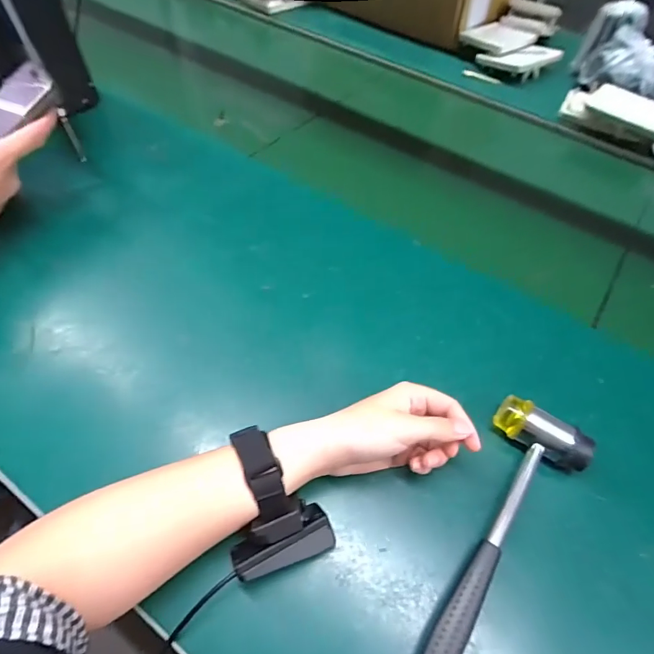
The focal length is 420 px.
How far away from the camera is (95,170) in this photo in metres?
0.585

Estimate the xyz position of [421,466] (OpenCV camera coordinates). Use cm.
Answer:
(7.2, 10.7, 31.3)

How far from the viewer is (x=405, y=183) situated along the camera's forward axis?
0.679m

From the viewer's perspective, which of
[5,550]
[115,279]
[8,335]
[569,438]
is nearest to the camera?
[5,550]

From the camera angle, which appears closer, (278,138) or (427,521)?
(427,521)

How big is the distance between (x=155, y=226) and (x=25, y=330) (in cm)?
17.8

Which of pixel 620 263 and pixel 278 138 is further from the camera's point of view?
pixel 278 138

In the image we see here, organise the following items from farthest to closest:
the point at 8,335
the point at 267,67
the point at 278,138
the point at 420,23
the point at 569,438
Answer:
the point at 267,67
the point at 420,23
the point at 278,138
the point at 8,335
the point at 569,438

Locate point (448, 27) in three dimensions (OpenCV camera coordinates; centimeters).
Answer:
(23.7, -57.0, 83.6)

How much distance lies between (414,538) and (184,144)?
1.938 feet

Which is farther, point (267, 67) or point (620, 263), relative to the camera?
point (267, 67)

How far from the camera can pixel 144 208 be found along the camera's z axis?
0.542 metres

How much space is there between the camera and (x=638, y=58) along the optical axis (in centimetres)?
71.7

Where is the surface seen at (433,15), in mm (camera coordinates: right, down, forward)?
(207, -591, 836)

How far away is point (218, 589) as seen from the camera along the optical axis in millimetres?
297

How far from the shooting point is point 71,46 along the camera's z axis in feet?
2.019

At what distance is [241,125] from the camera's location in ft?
2.176

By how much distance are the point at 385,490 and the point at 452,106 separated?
860mm

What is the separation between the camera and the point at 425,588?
299mm

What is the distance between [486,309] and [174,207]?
0.389 meters

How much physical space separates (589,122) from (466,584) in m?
0.740

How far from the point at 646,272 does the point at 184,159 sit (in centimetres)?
61.0

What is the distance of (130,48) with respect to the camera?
1129 mm
